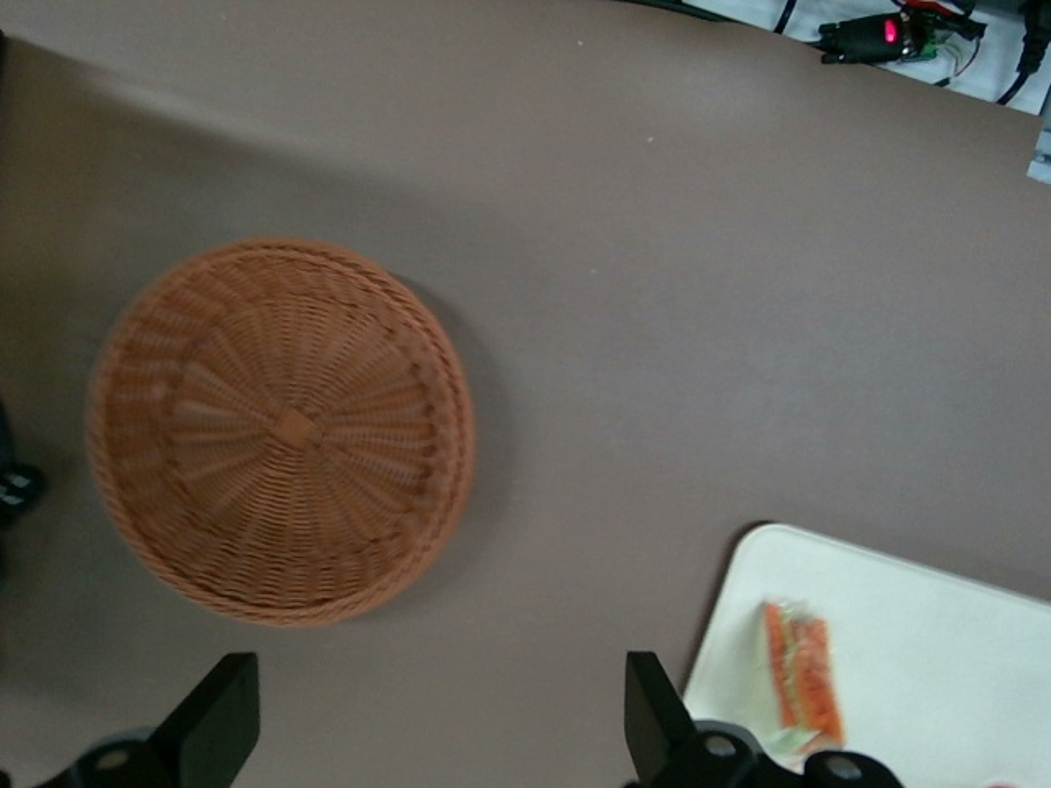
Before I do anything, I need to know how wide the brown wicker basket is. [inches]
11.5 inches, roughly.
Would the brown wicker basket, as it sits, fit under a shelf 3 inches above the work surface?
yes
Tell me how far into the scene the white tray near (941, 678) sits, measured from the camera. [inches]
Close to 21.0 inches.
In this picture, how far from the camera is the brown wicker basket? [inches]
20.1 inches or so.
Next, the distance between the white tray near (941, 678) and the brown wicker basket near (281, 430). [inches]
Around 23.1 inches.
